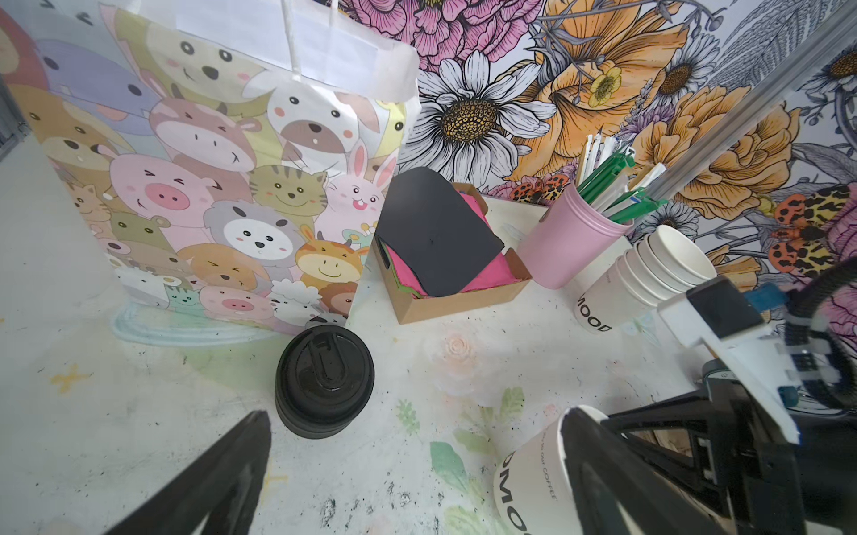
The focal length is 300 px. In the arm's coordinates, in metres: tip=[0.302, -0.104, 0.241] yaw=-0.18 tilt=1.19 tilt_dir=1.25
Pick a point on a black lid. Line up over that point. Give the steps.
Black lid: at (324, 379)
Going straight down, the gripper lands at: (331, 492)
Gap right in the image ≈ -0.026 m
Gap up in the image ≈ 0.069 m
Image right, in the arm's axes = (cos(yaw), sin(yaw)) = (cos(-0.18), sin(-0.18)) = (0.984, -0.179)
Image up, in the arm's axes = (-sin(yaw), cos(yaw)) = (0.179, 0.984)
Move = gap right * image right + gap up * image up = -0.026 * (0.984, -0.179) + 0.069 * (0.179, 0.984) = (-0.013, 0.073) m
New position = tip + move = (0.302, -0.104) + (-0.013, 0.073) = (0.289, -0.031) m
Distance to move = sqrt((-0.013)^2 + 0.073^2) = 0.074 m
Already lined up (within 0.02 m)? 0.074 >= 0.02, so no
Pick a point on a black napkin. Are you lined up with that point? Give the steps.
Black napkin: at (435, 236)
Going straight down, the gripper lands at: (331, 492)
Gap right in the image ≈ 0.091 m
Gap up in the image ≈ 0.279 m
Image right, in the arm's axes = (cos(yaw), sin(yaw)) = (cos(-0.18), sin(-0.18)) = (0.984, -0.179)
Image up, in the arm's axes = (-sin(yaw), cos(yaw)) = (0.179, 0.984)
Move = gap right * image right + gap up * image up = 0.091 * (0.984, -0.179) + 0.279 * (0.179, 0.984) = (0.139, 0.258) m
New position = tip + move = (0.302, -0.104) + (0.139, 0.258) = (0.441, 0.154) m
Distance to move = sqrt(0.139^2 + 0.258^2) = 0.293 m
Lined up (within 0.02 m)? 0.293 >= 0.02, so no
